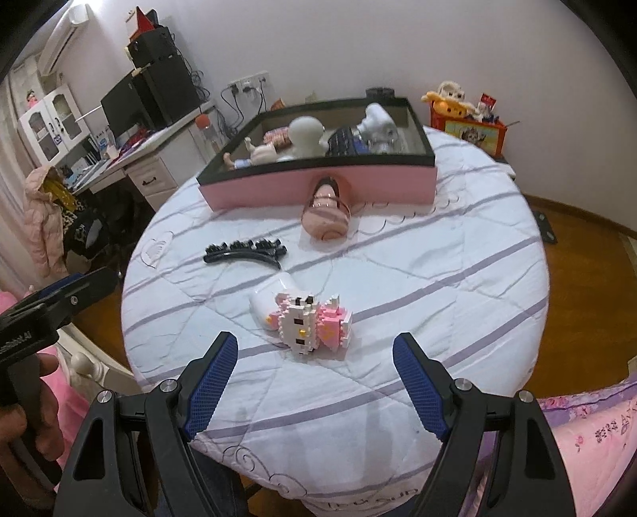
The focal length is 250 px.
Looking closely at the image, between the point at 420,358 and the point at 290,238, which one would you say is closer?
the point at 420,358

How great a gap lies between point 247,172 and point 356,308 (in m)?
0.194

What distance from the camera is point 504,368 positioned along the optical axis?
0.129 metres

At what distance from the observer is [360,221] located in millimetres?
244

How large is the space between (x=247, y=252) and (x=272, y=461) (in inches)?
7.53

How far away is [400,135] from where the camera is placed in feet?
1.118

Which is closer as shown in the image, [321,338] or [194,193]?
[321,338]

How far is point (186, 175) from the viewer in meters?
1.029

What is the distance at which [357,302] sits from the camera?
190 millimetres

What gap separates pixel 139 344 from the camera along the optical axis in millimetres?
209

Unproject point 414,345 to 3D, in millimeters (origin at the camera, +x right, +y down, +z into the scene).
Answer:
(44, 32, 98)

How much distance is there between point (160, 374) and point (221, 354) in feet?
0.497

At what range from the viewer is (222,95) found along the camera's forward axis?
1044mm

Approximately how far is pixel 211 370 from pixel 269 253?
16.0cm

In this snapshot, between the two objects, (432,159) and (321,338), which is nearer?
(321,338)

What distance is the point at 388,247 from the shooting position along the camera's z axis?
217mm

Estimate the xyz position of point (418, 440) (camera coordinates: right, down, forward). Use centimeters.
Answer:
(6.8, 10.9, 12.1)
